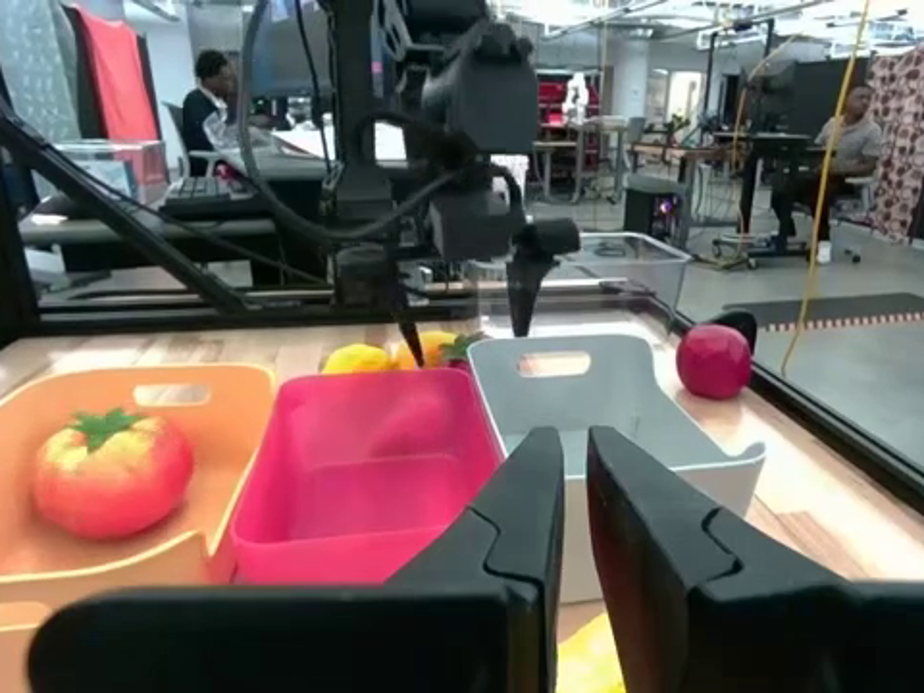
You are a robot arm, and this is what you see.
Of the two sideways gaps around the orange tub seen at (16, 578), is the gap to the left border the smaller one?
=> yes
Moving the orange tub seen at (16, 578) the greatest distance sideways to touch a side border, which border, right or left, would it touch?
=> right
